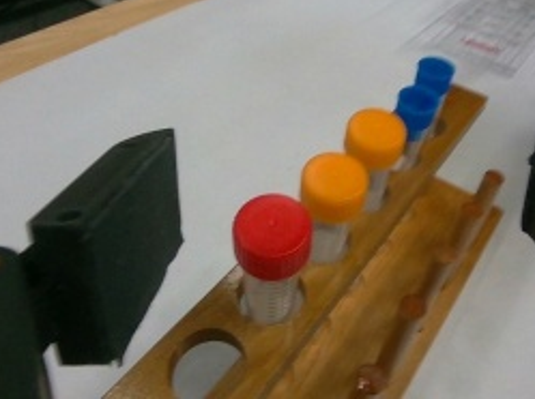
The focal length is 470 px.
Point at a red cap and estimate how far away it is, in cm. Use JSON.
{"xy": [273, 222], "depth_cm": 12.1}
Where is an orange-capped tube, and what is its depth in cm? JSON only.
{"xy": [377, 131], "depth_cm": 16.1}
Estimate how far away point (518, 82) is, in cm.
42.7
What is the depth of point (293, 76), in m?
0.413
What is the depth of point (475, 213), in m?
0.207
